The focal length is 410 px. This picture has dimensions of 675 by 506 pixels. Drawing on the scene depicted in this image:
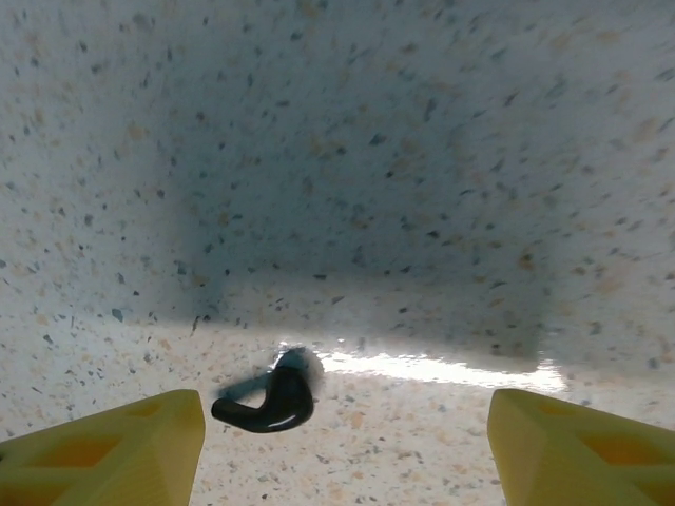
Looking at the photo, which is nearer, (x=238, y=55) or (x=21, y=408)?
(x=238, y=55)

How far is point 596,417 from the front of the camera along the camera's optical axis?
74 mm

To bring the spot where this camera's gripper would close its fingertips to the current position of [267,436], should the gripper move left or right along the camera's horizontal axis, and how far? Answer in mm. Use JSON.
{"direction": "left", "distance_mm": 23}

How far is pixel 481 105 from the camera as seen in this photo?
3.63 inches

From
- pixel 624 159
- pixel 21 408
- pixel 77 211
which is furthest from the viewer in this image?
pixel 21 408

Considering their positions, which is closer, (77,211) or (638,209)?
(638,209)

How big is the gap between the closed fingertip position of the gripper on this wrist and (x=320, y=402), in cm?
2.9

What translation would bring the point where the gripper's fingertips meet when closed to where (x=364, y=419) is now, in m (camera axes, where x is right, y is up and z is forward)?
(0.006, -0.012, 0.026)

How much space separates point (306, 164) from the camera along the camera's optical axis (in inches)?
4.01

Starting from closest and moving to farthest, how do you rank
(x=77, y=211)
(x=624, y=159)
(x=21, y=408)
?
(x=624, y=159)
(x=77, y=211)
(x=21, y=408)

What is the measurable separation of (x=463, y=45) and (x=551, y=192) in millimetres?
39

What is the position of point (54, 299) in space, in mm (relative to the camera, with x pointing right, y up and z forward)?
(-87, -13, 125)

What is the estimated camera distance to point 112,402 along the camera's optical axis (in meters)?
0.13

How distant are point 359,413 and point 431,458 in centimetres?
2.5

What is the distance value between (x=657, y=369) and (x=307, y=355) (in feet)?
0.29

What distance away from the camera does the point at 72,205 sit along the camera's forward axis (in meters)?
0.12

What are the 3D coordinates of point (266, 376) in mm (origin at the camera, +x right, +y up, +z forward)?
(-21, -35, 120)

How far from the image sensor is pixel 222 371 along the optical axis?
0.401 ft

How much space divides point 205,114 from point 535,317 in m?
0.10

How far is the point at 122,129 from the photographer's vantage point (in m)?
0.11

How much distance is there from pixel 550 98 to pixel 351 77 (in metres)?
0.04

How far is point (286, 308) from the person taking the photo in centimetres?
11.3

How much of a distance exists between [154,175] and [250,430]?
7.4 cm

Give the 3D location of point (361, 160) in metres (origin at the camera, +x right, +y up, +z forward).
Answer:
(0.005, 0.023, 0.100)

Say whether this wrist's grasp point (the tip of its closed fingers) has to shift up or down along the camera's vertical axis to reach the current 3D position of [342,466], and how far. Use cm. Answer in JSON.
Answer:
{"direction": "down", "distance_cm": 2.9}

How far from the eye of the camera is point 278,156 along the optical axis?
0.10m

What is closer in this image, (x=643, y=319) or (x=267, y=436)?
(x=643, y=319)
